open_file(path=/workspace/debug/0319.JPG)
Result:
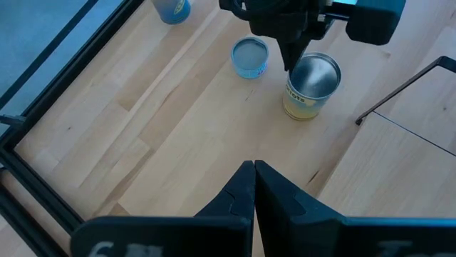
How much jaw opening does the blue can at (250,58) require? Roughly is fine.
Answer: Side to side, the width of the blue can at (250,58) is about 64 mm.
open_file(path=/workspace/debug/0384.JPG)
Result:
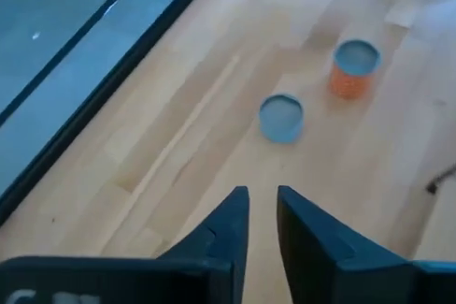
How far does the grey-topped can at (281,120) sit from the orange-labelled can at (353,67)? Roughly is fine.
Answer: The estimated distance from the grey-topped can at (281,120) to the orange-labelled can at (353,67) is 125 mm.
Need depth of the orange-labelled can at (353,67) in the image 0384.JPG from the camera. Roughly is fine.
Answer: The orange-labelled can at (353,67) in the image 0384.JPG is at a depth of 428 mm.
